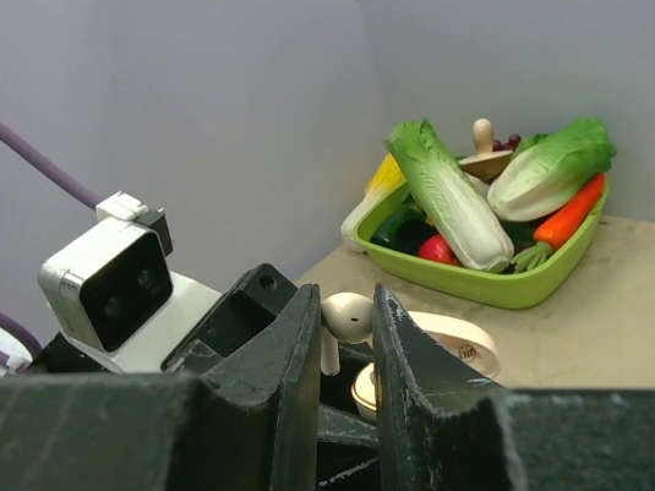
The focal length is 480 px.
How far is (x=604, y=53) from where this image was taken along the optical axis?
59.4cm

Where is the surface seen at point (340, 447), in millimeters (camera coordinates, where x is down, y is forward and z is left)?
(76, 181, -5)

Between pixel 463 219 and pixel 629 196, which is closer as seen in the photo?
pixel 463 219

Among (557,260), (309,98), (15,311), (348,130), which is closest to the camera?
(557,260)

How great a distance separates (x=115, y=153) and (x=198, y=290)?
558mm

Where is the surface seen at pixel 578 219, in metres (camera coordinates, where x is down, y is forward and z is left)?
(-0.034, 0.609, -0.327)

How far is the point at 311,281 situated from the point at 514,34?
20.52 inches

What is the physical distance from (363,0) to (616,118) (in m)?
0.490

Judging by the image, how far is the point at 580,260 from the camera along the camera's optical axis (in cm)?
66.8

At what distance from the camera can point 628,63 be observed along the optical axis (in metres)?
0.579

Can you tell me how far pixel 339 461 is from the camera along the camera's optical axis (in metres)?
0.186

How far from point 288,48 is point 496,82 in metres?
0.353

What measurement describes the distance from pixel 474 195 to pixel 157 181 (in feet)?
1.552

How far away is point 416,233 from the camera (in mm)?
759

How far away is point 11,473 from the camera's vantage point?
0.103 feet

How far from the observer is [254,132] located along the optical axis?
2.699 ft

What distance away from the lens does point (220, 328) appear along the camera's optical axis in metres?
0.213

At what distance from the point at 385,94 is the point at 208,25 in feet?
1.235

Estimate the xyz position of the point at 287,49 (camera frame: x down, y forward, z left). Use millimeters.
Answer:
(-336, 821, 69)

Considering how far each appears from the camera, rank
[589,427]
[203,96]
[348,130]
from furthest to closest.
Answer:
[348,130] → [203,96] → [589,427]

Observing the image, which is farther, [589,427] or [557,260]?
[557,260]

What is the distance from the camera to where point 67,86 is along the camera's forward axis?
0.654 meters

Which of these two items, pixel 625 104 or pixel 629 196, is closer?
pixel 625 104
